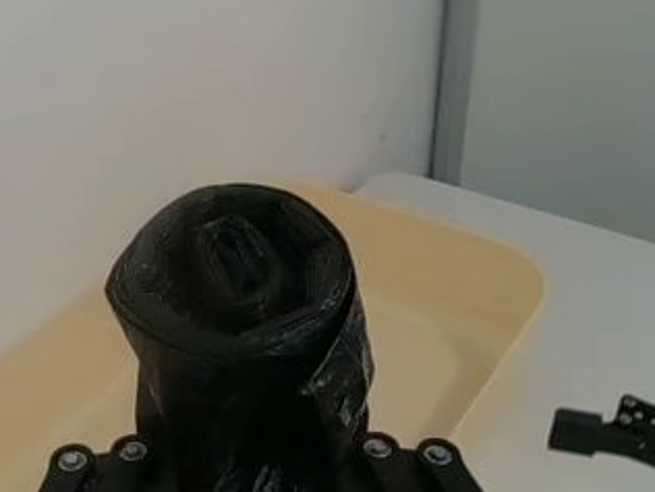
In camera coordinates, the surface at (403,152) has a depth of 880 millimetres.
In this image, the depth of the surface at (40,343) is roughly 485 millimetres.
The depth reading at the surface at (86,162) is 489 millimetres.
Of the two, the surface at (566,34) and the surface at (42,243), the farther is the surface at (566,34).
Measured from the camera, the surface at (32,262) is 471 millimetres away.
